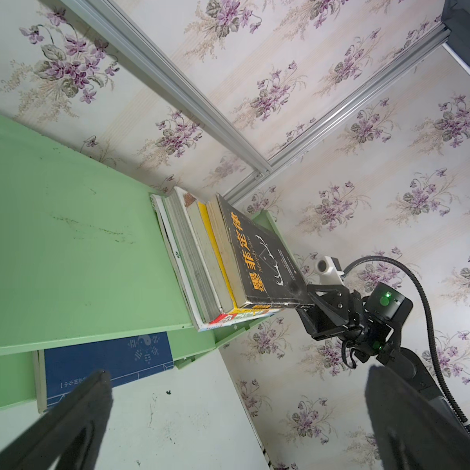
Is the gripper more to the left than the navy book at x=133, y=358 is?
no
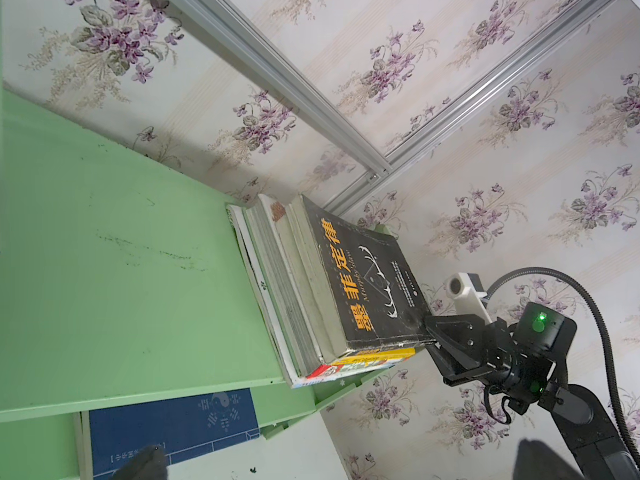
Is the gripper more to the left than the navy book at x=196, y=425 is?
no
